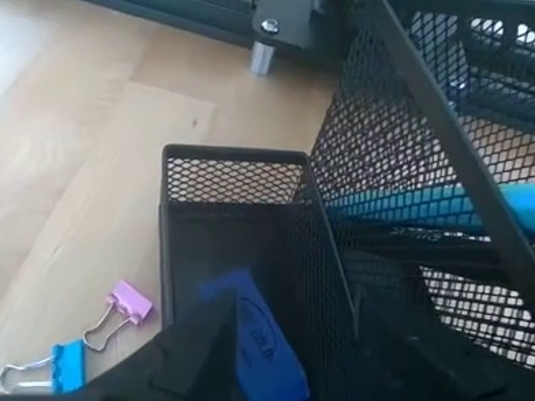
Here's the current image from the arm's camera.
[INFO] TCP lateral offset to the pink clip located at column 126, row 304 (cm; positive means right): -5.3
[INFO] left/right shift for the blue pen located at column 524, row 210 (cm; use signs: + is right): 3.5
[INFO] the blue eraser-like block located at column 254, row 343 offset from the jaw tips along pointing direction (cm): 3.3
[INFO] the blue clip located at column 53, row 367 distance along gripper axis (cm): 1.8
